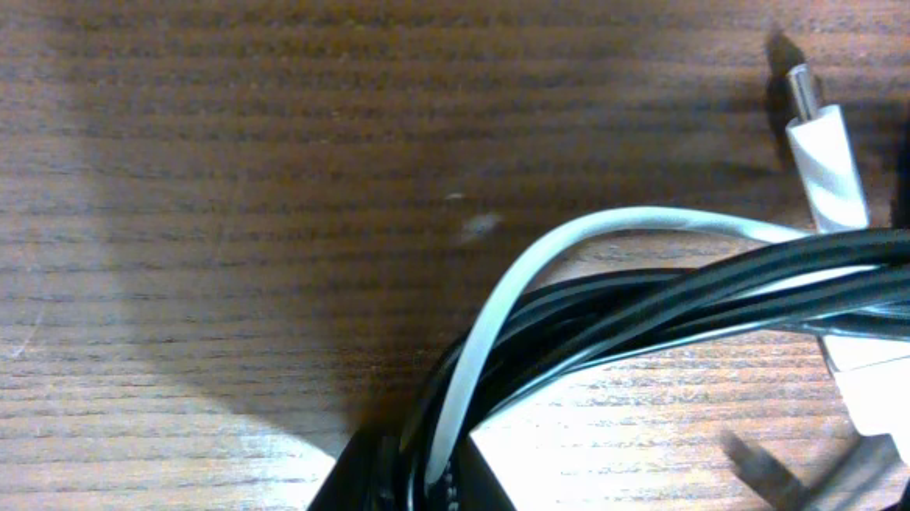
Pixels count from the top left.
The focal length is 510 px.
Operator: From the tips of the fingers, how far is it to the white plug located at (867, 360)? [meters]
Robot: 0.084
